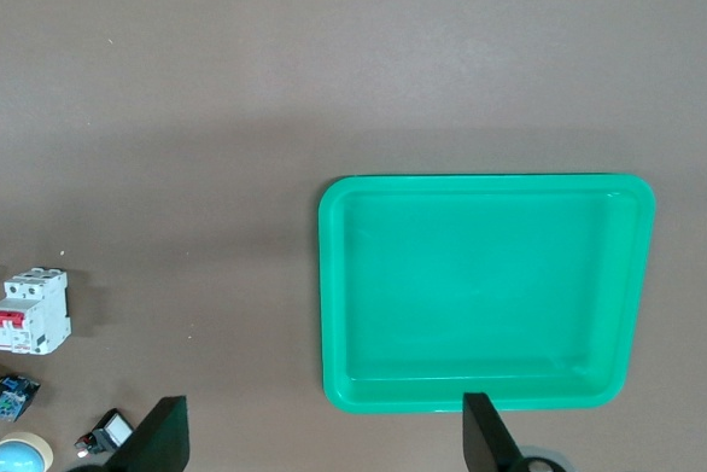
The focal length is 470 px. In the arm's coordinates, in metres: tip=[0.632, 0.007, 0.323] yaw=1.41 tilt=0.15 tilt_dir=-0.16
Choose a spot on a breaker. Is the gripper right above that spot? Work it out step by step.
Breaker: pixel (30, 320)
Spot straight below the gripper: (341, 211)
Offset right in the picture ≈ -0.296 m
Offset up in the picture ≈ -0.093 m
Picture right, in the arm's axes = (cos(yaw), sin(yaw)) = (cos(1.41), sin(1.41)) = (0.160, 0.987)
Picture up, in the arm's axes = (-sin(yaw), cos(yaw)) = (-0.987, 0.160)
Move = offset right × picture right + offset up × picture up = -0.296 × (0.160, 0.987) + (-0.093) × (-0.987, 0.160) = (0.044, -0.307) m
Goal = tip + move = (0.632, 0.007) + (0.044, -0.307) = (0.676, -0.300) m
Length of the move = √(0.044² + (-0.307)²) = 0.310 m
Lined up (within 0.02 m)? 0.310 ≥ 0.02, so no
